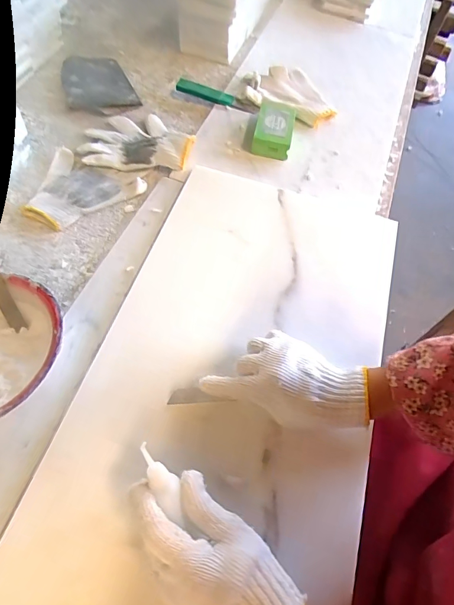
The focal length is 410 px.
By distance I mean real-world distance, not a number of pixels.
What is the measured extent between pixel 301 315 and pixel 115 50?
0.68 metres

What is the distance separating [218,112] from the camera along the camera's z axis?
0.71 meters

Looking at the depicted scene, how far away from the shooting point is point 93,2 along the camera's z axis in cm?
89.8

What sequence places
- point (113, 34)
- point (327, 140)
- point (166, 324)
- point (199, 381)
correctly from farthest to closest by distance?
point (113, 34) → point (327, 140) → point (166, 324) → point (199, 381)

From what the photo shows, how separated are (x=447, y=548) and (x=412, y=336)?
122.0cm

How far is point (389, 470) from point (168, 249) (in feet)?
1.26

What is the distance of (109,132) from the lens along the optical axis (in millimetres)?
652

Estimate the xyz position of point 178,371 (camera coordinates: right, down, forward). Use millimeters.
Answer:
(-53, 76, 448)

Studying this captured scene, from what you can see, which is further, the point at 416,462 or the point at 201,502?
the point at 416,462

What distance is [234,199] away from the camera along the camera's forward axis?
23.04 inches

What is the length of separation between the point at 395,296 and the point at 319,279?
3.869ft

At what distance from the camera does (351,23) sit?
92.8 centimetres

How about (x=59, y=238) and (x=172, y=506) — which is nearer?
(x=172, y=506)

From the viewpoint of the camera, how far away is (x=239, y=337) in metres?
0.47

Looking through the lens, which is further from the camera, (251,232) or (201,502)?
(251,232)

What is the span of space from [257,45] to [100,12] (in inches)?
13.90

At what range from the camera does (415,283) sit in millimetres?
1642

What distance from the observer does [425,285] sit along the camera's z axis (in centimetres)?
163.8

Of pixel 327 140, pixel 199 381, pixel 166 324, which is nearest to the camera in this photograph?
pixel 199 381

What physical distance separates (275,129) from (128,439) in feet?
1.67

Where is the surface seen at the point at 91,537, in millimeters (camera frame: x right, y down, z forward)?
(-119, 208, 362)

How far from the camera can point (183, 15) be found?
2.481 feet

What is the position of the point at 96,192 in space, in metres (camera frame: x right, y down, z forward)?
(-0.188, -0.159, 0.590)
